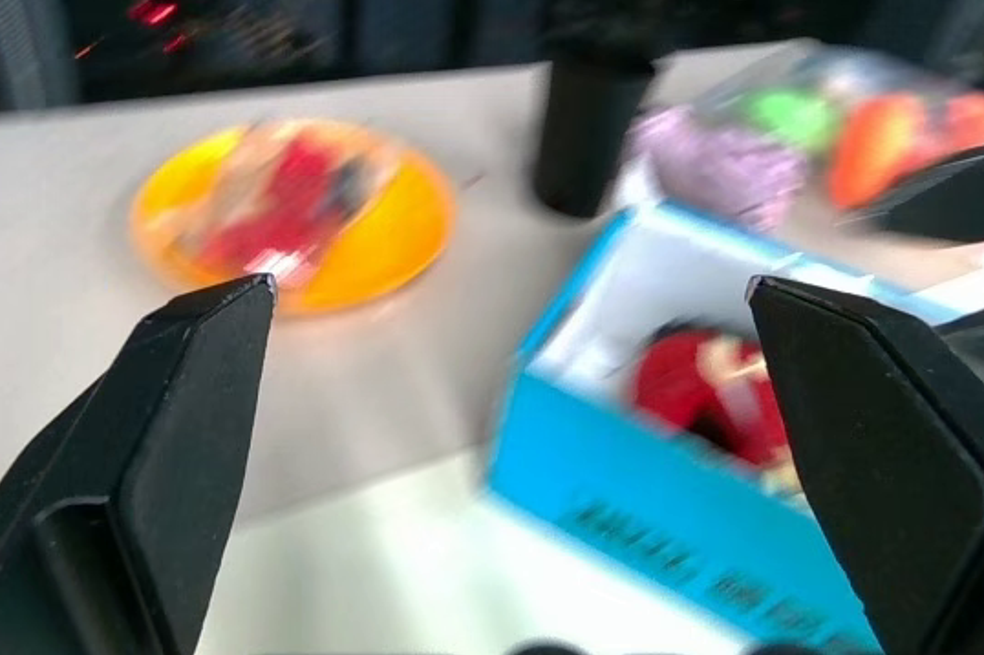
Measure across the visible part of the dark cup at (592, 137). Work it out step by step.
True span ≈ 4.8 cm
Opposite edges: (542, 129), (622, 142)
Span in the image = √((622 − 542)² + (142 − 129)²) = 81 px
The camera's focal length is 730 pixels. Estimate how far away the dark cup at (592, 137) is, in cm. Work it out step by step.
Depth = focal length × true span ÷ span in the image = 730 × 4.8 ÷ 81 = 43.3 cm
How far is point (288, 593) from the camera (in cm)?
26.7
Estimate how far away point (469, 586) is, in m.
0.277
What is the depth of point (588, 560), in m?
0.281
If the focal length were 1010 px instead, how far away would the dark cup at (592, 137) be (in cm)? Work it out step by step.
Depth = focal length × true span ÷ span in the image = 1010 × 4.8 ÷ 81 = 59.9 cm
